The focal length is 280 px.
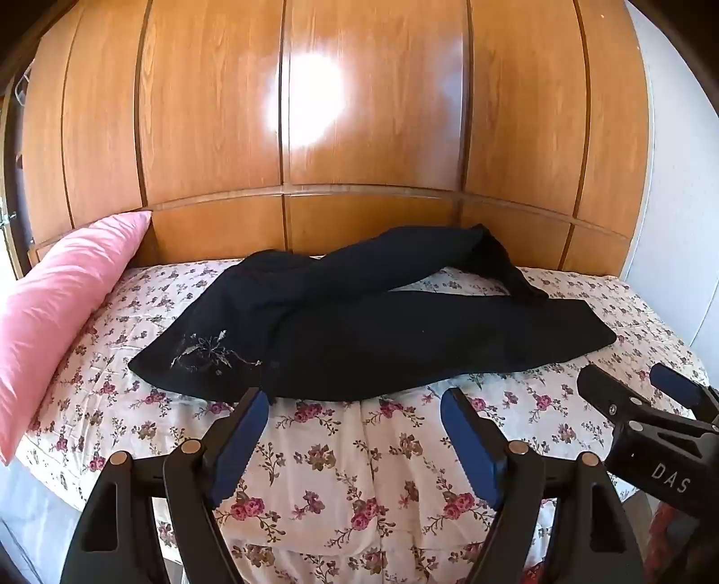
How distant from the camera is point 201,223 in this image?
0.573 meters

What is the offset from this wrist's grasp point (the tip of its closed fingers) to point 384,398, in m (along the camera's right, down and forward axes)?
(0.035, 0.067, 0.175)

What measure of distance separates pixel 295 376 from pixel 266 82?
0.589 meters

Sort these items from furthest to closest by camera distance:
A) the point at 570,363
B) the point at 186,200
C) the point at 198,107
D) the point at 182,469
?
the point at 186,200
the point at 198,107
the point at 570,363
the point at 182,469

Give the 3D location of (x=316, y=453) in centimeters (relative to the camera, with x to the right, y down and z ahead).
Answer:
(-3.7, 14.0, 24.2)

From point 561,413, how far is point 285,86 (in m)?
0.754

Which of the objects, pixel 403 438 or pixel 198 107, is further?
pixel 198 107

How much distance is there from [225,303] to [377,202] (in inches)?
15.18

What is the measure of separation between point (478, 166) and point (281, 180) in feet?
1.463

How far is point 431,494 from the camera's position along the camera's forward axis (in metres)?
0.200

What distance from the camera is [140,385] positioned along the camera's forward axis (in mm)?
283

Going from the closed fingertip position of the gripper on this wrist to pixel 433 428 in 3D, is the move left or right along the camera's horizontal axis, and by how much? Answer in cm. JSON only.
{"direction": "right", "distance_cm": 8.5}

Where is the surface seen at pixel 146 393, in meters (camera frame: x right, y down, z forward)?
(-0.275, 0.110, 0.276)

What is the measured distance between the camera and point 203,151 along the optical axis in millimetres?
485

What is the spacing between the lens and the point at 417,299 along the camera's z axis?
1.455 ft

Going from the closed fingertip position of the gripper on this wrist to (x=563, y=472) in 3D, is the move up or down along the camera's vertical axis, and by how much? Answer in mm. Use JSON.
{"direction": "down", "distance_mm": 18}

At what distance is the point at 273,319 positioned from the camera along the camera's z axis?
1.260ft

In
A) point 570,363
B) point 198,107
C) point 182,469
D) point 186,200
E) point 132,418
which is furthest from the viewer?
point 186,200

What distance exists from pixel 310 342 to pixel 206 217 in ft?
1.477

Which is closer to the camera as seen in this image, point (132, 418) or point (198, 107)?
point (132, 418)

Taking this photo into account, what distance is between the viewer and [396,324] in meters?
0.399

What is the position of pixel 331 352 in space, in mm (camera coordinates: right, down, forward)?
(-29, 55, 352)

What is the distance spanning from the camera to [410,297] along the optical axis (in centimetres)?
44.8

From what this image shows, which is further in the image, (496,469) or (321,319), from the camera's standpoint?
(321,319)

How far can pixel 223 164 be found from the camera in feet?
1.669

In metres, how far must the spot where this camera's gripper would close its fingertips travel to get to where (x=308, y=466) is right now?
0.155

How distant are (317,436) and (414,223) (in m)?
0.503
